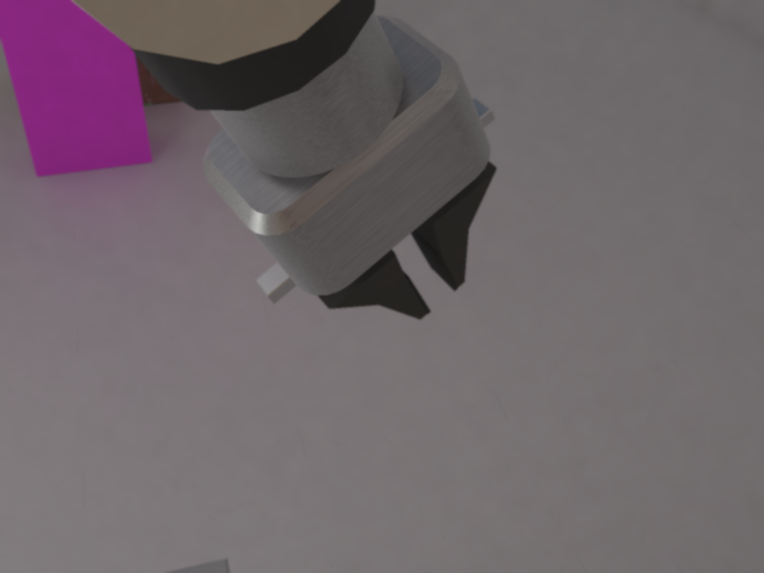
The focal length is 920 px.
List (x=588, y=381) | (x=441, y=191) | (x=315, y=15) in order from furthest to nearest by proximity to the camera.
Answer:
(x=588, y=381)
(x=441, y=191)
(x=315, y=15)

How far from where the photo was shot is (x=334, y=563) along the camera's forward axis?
1.358m

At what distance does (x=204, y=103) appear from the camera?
0.806ft

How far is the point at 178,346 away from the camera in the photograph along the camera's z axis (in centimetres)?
170.8

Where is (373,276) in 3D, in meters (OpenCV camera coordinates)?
(-0.003, -0.004, 0.324)

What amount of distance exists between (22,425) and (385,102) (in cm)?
144.7

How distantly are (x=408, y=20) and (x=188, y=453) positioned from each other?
5.776ft

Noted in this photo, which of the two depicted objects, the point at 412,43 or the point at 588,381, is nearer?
the point at 412,43

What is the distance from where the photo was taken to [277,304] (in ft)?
5.920

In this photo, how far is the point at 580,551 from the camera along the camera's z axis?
1.382m

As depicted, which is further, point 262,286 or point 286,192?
point 262,286

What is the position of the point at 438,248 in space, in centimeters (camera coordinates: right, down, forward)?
(2.2, -1.4, 35.2)

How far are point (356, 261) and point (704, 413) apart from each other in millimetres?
1435

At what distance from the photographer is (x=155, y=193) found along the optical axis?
2.091 m

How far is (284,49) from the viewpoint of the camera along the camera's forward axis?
229 millimetres

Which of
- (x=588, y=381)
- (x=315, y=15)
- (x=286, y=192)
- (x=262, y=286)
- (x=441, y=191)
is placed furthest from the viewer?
(x=588, y=381)

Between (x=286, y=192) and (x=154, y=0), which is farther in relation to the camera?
(x=286, y=192)

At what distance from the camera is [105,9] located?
176mm

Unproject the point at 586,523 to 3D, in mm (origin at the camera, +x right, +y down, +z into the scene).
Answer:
(315, 365, 1421)

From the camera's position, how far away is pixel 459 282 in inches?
15.00

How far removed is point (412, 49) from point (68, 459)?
1.360 meters

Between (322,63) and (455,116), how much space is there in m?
0.064

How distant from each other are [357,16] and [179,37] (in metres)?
0.065
